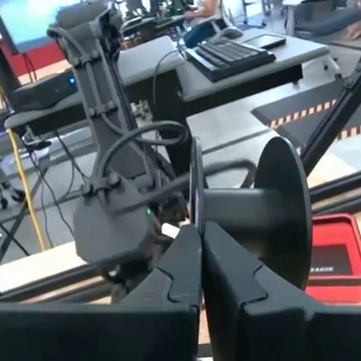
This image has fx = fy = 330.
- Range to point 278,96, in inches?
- about 119.2 inches
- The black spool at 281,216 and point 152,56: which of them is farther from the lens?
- point 152,56
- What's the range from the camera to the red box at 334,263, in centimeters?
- about 40.7 centimeters
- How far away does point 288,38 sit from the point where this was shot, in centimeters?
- about 90.0 centimeters
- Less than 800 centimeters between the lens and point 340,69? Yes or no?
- yes
